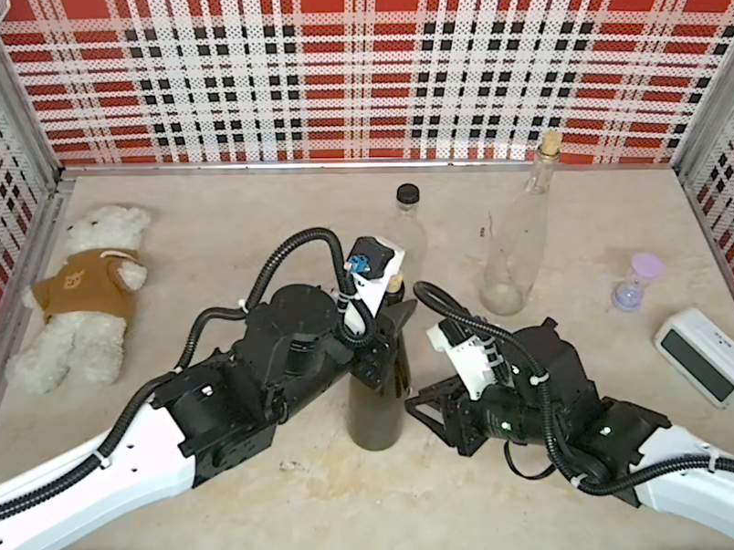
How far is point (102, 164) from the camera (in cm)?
128.8
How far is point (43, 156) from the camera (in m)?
1.21
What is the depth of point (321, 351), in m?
0.54
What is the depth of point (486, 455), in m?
0.91
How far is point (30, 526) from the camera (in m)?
0.44
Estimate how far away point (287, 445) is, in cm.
91.0
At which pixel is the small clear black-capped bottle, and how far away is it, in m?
(407, 194), 0.843 m
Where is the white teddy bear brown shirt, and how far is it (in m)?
(83, 303), 0.981 m
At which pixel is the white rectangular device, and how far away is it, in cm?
(686, 340), 93.1 cm
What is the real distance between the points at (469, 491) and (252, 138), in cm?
72.6
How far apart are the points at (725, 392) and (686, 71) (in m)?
0.54
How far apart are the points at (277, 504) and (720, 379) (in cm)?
61.1
